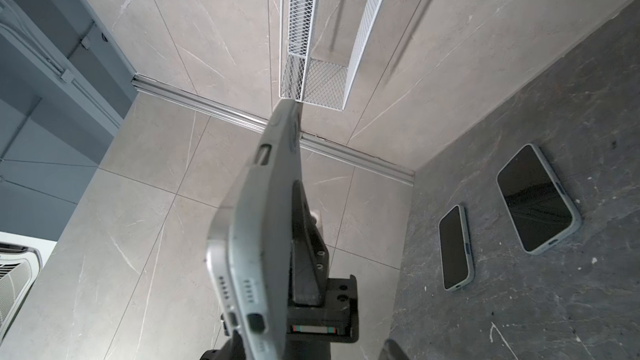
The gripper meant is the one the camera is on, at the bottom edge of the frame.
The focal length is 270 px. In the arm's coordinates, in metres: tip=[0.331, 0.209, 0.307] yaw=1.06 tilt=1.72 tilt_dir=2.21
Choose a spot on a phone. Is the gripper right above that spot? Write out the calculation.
Phone: at (541, 209)
Where the gripper would land: (308, 350)
Gap right in the picture: about 0.133 m
Gap up in the picture: about 0.254 m
Picture right, in the arm's axes = (cos(yaw), sin(yaw)) = (cos(1.06), sin(1.06)) = (0.489, 0.872)
Picture up, in the arm's axes = (-sin(yaw), cos(yaw)) = (-0.872, 0.489)
Move = gap right * picture right + gap up * picture up = 0.133 * (0.489, 0.872) + 0.254 * (-0.872, 0.489) = (-0.156, 0.240) m
Goal = tip + move = (0.331, 0.209) + (-0.156, 0.240) = (0.175, 0.449) m
Distance to move = sqrt((-0.156)^2 + 0.240^2) = 0.286 m
Lined up (within 0.02 m)? 0.286 >= 0.02, so no
